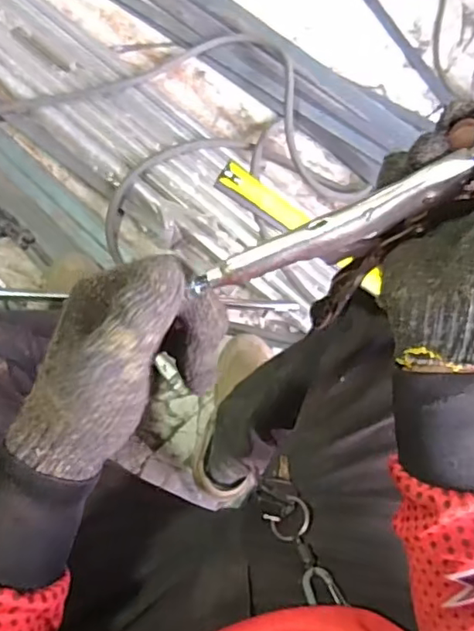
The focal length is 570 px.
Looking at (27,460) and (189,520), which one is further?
(189,520)

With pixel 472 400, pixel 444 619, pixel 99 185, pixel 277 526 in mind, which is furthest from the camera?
pixel 99 185

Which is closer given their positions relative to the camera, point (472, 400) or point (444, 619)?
point (472, 400)

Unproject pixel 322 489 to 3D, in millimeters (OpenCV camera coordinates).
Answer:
(68, 136, 449)

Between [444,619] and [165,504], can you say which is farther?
[165,504]

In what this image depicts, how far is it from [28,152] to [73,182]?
0.10 metres

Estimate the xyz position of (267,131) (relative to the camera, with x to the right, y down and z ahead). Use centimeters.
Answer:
(5.4, -32.5, 101.0)

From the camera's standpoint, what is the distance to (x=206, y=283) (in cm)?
29.7

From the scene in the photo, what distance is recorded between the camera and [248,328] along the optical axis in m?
0.97

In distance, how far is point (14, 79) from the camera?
102.9 cm

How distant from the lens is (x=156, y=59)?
1.04m

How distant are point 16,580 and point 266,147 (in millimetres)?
848

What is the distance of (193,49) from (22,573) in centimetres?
95.7

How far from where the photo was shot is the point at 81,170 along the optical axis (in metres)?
1.00

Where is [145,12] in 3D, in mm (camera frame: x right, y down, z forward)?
(-167, -558, 1065)

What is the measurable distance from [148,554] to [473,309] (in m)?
0.29

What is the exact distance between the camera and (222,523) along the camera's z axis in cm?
43.8

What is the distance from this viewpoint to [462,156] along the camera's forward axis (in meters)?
0.26

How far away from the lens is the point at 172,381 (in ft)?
3.10

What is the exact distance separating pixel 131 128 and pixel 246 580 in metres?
0.81

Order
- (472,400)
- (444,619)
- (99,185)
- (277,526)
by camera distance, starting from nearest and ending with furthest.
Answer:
(472,400)
(444,619)
(277,526)
(99,185)

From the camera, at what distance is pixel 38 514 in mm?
301

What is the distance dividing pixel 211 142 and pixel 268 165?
10.8cm
